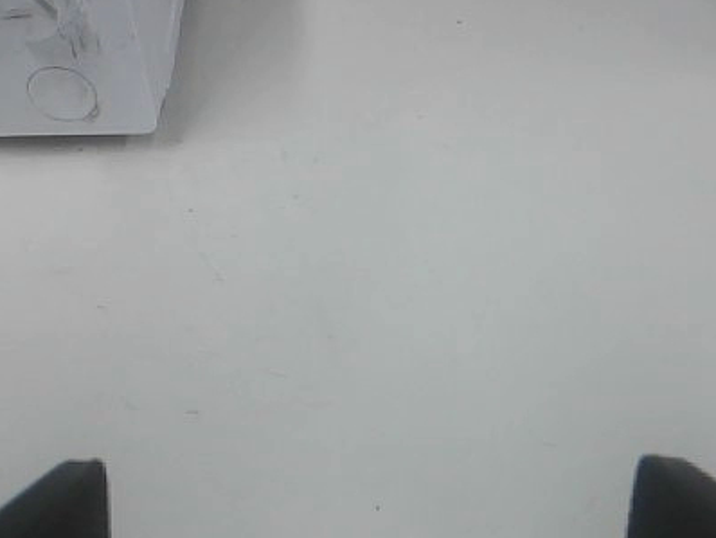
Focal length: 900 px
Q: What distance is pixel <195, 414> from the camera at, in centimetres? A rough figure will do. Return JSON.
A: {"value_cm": 42}
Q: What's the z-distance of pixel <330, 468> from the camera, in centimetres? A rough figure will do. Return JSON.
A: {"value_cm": 40}
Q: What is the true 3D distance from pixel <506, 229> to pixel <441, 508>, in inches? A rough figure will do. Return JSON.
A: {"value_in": 7}
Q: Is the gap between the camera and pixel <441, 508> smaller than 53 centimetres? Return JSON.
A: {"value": true}
